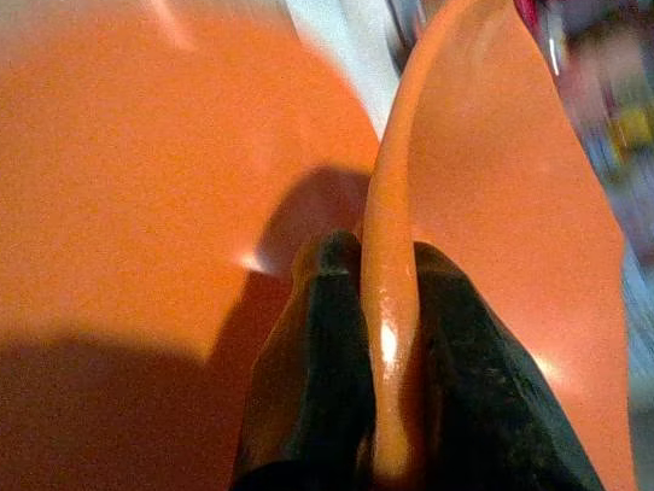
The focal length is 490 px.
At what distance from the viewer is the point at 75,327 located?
9.4 cm

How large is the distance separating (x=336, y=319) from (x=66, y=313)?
5.9cm

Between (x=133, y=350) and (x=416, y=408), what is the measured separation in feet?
0.206

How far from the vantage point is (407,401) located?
6.4cm

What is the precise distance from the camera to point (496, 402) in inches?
2.28

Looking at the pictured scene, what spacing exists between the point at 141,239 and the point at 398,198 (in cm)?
6.6

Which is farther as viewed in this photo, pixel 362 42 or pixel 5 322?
pixel 362 42

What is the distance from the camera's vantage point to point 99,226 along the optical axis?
106mm

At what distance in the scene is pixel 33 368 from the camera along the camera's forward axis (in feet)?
0.283

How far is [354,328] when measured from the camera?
6.4 cm

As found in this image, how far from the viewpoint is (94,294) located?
0.100 meters

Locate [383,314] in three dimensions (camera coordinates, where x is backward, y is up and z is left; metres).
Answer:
(-0.067, -0.009, -0.008)

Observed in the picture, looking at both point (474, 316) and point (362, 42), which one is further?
point (362, 42)

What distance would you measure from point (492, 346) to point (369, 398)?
1.8cm

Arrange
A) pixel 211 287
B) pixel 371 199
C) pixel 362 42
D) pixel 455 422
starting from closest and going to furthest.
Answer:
pixel 455 422 < pixel 371 199 < pixel 211 287 < pixel 362 42

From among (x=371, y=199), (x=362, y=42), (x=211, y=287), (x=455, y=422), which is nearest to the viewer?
(x=455, y=422)

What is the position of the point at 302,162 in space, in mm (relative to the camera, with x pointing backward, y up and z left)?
(-167, 29, 8)

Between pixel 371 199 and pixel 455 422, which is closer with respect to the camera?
pixel 455 422

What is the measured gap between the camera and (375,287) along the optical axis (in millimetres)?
69

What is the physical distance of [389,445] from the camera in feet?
0.204

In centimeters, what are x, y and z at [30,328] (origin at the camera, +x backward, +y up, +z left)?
(-8.8, -1.5, 5.3)

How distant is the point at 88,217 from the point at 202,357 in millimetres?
40

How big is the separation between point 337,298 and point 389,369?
0.46 inches
